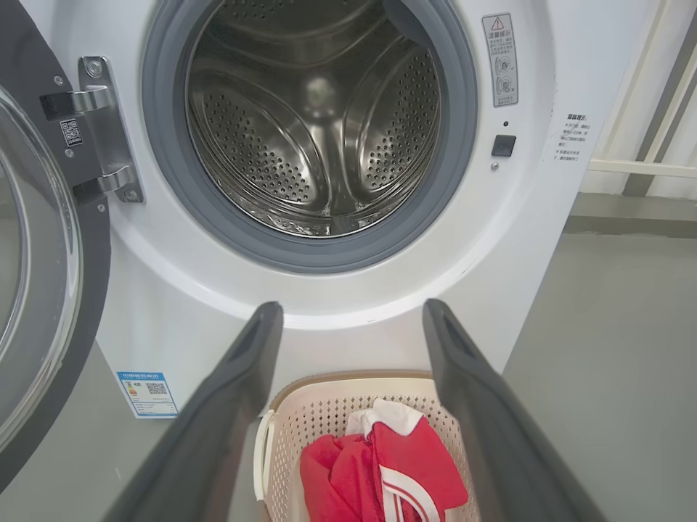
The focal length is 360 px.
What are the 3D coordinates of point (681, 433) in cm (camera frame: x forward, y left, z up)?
(59.6, -58.4, -30.5)

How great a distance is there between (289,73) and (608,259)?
3.569ft

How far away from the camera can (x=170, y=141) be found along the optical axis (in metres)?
0.358

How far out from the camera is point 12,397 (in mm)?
220

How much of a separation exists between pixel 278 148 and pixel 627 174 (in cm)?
148.8

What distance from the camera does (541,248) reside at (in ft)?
1.422

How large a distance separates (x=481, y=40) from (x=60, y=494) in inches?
30.99

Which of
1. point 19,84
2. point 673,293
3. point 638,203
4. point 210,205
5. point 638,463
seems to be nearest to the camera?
point 19,84

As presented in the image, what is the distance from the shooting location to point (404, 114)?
63.5 cm

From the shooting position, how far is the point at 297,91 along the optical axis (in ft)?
1.983

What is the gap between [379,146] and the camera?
2.211 ft

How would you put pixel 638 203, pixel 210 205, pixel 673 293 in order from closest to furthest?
pixel 210 205, pixel 673 293, pixel 638 203

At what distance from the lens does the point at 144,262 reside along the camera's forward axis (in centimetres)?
41.0

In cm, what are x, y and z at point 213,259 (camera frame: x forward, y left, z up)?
(43.7, 16.6, 0.1)

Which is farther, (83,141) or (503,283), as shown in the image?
(503,283)

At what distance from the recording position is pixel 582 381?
68.9 cm

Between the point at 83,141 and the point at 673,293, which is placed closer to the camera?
the point at 83,141

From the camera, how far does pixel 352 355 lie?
51.3 centimetres

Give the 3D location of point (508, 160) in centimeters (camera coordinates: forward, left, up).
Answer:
(39.0, -17.8, 11.2)

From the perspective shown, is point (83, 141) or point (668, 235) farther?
point (668, 235)

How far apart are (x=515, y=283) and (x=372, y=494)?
30.4 centimetres

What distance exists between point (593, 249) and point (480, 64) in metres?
1.061

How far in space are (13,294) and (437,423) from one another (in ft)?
1.735
